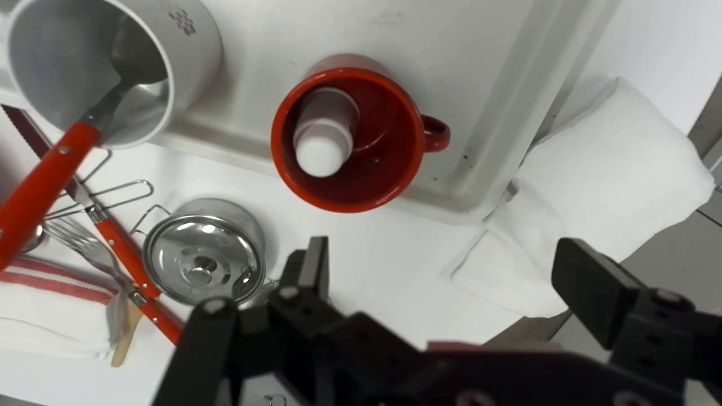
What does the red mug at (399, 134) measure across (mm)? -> approximately 88 millimeters
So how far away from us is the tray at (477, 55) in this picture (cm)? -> approximately 29.8 centimeters
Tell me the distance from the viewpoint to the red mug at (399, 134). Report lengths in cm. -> approximately 28.3 centimeters
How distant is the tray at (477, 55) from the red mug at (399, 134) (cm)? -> approximately 8.4 centimeters
